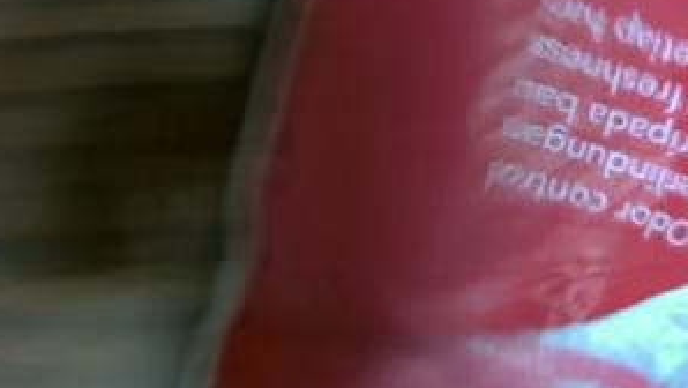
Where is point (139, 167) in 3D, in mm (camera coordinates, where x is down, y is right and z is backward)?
(-4, -33, -125)

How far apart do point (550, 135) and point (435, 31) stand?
16mm

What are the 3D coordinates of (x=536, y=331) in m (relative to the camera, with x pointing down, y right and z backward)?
(0.015, 0.021, -0.079)

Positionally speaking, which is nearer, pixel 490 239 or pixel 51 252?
pixel 490 239

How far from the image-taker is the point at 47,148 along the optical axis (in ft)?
0.400

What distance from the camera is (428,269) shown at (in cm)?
7.9

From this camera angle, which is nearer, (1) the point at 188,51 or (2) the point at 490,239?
(2) the point at 490,239

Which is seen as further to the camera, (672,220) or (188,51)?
(188,51)

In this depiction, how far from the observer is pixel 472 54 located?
7.9 centimetres

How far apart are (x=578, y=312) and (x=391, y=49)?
35mm

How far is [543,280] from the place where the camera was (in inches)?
3.11

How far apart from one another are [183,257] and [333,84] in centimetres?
5.5

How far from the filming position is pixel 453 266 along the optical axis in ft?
0.257

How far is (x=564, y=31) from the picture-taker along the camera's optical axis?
79mm

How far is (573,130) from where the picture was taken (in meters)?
0.079

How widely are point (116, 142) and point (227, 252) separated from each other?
0.084 ft

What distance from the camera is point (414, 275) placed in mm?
79

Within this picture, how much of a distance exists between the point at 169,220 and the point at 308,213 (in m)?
0.049

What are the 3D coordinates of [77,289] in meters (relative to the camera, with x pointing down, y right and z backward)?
(0.016, -0.044, -0.126)

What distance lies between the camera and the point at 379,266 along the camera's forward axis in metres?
0.080
